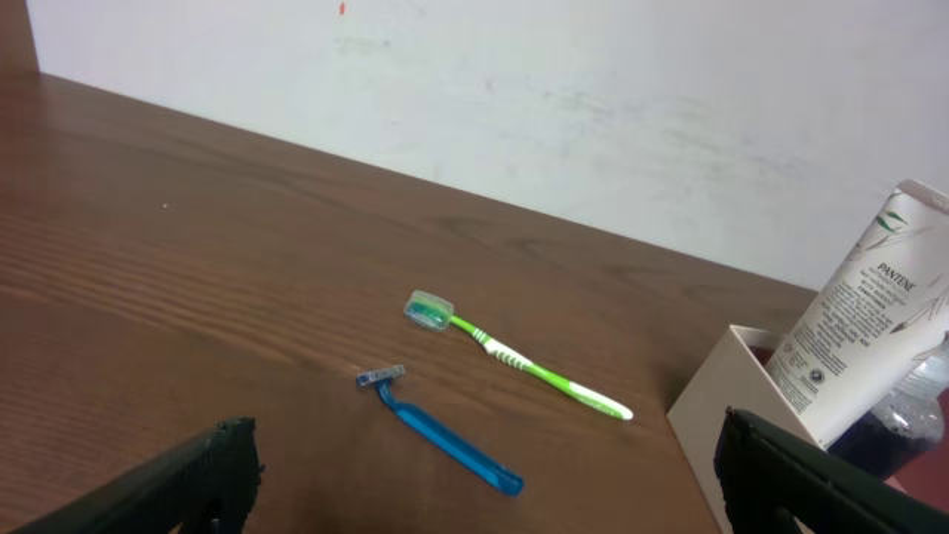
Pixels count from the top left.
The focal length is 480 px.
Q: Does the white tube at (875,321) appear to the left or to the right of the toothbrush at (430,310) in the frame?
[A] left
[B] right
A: [B]
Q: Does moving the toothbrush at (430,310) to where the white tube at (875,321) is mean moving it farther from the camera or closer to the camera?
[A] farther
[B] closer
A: [B]
